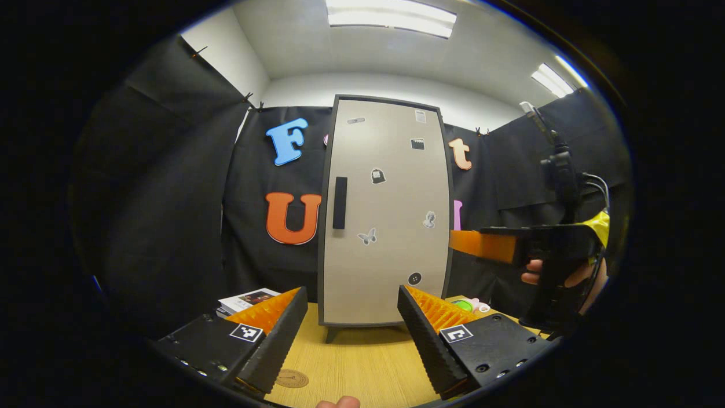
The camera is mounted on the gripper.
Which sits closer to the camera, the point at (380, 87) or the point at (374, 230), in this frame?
the point at (374, 230)
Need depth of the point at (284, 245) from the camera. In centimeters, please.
82.3 centimeters
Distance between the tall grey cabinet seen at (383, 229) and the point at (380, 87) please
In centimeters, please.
178.6 centimeters
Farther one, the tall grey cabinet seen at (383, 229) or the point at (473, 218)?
the point at (473, 218)
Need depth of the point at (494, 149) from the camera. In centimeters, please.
105.2 centimeters
